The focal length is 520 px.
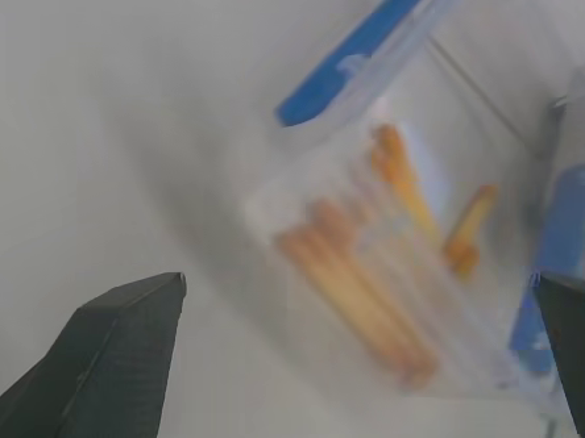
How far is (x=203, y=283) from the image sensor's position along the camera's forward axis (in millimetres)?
150

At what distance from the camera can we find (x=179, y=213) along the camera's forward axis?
0.500 feet

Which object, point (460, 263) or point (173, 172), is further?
point (460, 263)

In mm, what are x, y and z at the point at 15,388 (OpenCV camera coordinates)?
(-34, 21, 66)

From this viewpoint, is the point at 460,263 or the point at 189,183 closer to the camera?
the point at 189,183

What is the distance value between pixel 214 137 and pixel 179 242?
0.04 metres

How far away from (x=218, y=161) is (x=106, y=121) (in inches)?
1.33

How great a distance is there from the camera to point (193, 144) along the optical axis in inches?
6.33

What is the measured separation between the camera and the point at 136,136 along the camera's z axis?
0.15 metres

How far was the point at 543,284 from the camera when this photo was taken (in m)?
0.10

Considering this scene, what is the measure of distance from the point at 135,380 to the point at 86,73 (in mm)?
105

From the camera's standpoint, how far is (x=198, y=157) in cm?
16.0

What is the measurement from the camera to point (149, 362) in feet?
0.26

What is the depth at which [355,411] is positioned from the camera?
6.54 inches

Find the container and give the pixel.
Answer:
(410, 245)

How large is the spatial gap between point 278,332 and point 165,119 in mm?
72

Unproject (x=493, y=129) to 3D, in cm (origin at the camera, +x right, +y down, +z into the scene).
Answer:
(10.8, -4.8, 27.4)

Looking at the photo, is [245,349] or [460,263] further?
[460,263]
